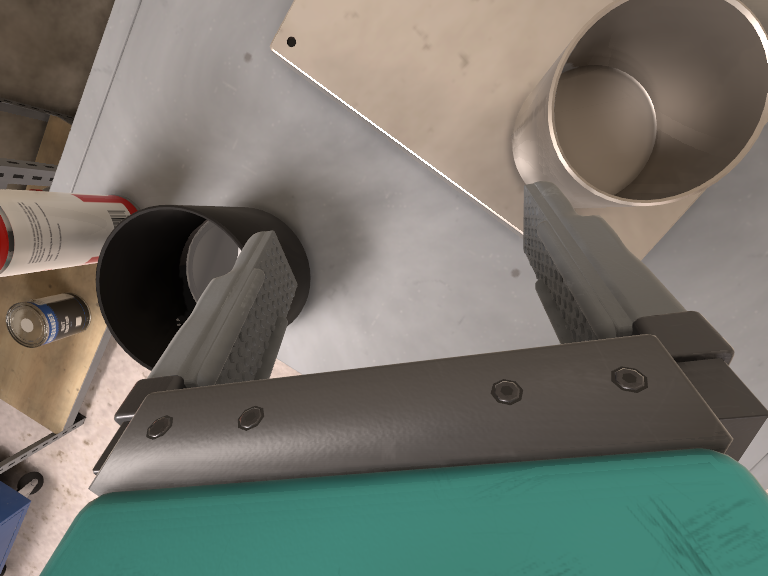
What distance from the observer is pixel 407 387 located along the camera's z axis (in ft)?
0.21

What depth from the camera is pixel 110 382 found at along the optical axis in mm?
1515

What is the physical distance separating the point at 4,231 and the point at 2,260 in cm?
2.0

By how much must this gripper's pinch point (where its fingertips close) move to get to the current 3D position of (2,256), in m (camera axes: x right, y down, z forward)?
(-0.267, -0.002, 0.110)

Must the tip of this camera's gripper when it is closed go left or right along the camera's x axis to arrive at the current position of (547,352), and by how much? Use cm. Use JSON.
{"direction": "right", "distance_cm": 2.1}

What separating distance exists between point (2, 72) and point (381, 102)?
1375mm

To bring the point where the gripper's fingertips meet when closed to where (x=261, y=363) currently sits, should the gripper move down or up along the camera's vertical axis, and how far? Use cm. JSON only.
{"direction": "down", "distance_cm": 4.4}

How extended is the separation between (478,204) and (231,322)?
0.844ft

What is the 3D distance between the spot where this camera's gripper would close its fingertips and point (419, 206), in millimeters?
205

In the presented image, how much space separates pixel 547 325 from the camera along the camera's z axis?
35.3cm

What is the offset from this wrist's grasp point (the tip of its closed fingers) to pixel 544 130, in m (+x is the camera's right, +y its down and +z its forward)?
(0.081, -0.067, 0.056)

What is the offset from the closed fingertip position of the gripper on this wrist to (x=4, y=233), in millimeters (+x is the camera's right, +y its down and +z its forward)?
(-264, -18, 107)

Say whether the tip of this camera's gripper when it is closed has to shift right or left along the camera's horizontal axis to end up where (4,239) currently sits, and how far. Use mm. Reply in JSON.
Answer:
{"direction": "left", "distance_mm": 264}

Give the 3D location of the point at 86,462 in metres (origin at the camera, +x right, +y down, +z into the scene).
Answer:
(-1.251, 0.734, 1.608)

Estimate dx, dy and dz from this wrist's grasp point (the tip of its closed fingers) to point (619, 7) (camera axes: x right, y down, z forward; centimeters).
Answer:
(11.1, -12.0, 3.7)

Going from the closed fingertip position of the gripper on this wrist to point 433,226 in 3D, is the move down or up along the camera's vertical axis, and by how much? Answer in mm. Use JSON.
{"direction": "up", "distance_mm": 37}

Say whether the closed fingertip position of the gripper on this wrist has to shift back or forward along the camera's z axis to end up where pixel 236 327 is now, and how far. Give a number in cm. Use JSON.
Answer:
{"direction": "back", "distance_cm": 4.3}

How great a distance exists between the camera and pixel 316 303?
0.38 metres

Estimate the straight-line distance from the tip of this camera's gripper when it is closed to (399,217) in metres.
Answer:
0.21

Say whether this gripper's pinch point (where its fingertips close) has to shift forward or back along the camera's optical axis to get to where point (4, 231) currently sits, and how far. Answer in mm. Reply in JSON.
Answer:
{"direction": "forward", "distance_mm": 107}
